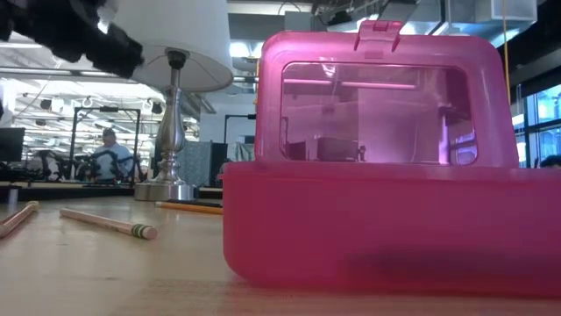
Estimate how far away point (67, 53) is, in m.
0.30
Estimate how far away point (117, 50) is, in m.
0.30
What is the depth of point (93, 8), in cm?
34.9
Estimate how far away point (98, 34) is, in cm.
29.3
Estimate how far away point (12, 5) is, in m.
0.27
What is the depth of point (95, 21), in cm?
35.4
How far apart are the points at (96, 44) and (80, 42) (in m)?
0.02
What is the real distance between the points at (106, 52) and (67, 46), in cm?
3.8
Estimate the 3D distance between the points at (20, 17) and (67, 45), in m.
0.08
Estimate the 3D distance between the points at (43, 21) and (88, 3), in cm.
8.3
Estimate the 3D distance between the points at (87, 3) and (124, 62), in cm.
8.9
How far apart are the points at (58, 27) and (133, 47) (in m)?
0.13
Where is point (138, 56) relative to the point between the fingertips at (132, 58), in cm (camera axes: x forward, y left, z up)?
1.3, 0.0, 0.7
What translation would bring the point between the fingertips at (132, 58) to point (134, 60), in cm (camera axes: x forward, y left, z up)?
1.4, 0.5, 0.3
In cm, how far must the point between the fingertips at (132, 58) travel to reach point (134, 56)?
1.7
